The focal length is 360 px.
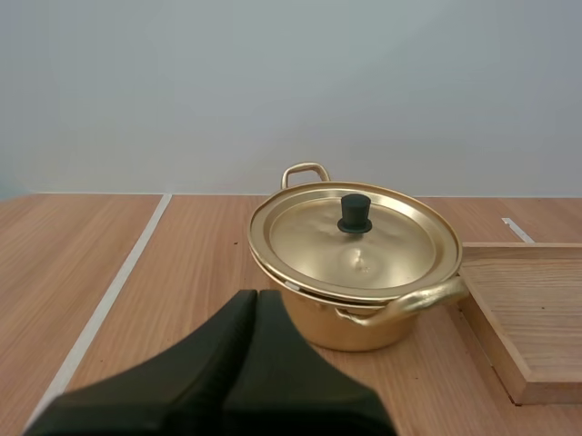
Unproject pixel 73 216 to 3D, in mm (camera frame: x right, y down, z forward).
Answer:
(-274, 0, 429)

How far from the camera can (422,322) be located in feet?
0.986

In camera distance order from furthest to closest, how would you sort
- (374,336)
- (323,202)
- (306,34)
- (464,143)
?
(464,143) > (306,34) > (323,202) > (374,336)

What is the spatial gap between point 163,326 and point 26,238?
0.222m

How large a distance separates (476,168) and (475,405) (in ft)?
1.114

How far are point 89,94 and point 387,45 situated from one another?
0.354 meters

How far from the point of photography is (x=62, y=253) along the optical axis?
1.201ft

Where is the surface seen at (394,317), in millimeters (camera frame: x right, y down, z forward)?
(57, 59, 207)

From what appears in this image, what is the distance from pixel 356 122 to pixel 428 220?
188 millimetres

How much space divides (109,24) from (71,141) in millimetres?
155

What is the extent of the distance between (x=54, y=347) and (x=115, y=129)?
275 millimetres

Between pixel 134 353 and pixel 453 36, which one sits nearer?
pixel 134 353

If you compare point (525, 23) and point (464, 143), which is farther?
point (464, 143)

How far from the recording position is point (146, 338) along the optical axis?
0.278 meters

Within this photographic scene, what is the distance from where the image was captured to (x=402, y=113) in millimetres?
441

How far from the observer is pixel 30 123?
43.2cm

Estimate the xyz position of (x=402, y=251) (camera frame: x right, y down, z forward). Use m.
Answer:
(0.079, 0.026, 0.266)

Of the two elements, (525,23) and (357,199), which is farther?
(525,23)

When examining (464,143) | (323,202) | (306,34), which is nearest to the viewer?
(323,202)

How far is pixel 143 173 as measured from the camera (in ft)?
1.547

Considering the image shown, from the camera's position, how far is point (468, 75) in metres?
0.419

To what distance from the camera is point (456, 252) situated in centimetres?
26.8

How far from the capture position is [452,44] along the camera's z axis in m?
0.401
